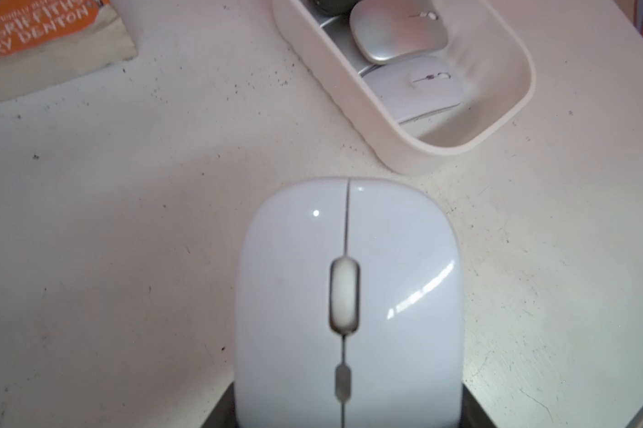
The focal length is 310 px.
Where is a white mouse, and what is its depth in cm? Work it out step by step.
Pixel: (418, 88)
Endpoints: (406, 60), (423, 116)
Size in the image = √((423 - 406)² + (116 - 60)²) = 59 px
True size ≈ 5.4 cm
Depth = focal length × true size / size in the image = 310 × 5.4 / 59 = 28.4 cm
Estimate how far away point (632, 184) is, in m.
0.350
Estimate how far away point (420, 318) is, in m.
0.070
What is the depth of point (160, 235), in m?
0.228
